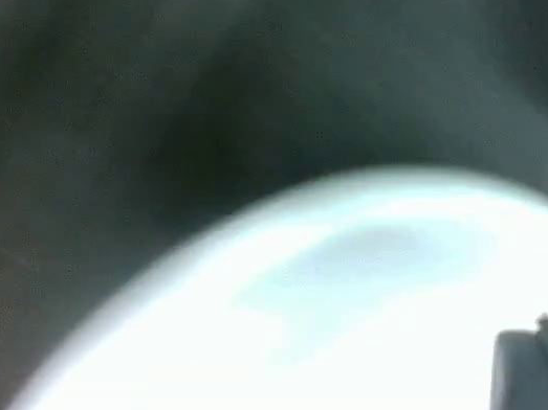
Q: Find out if the plate @ (328, 369) is farther than 11 cm from the camera
Reply YES or NO.
A: YES
Q: What distance is the spot at (377, 140) from the camera at?
A: 17.1 cm
Q: Has the spot at (149, 367) got more than 40 cm of space between it and the camera? Reply YES or NO.
A: NO
Q: For this image, is the spot at (452, 145) less than 7 cm away from the camera? Reply YES or NO.
A: NO
Q: How far is the spot at (443, 122) from me, looking through this camera?
A: 16.9 cm
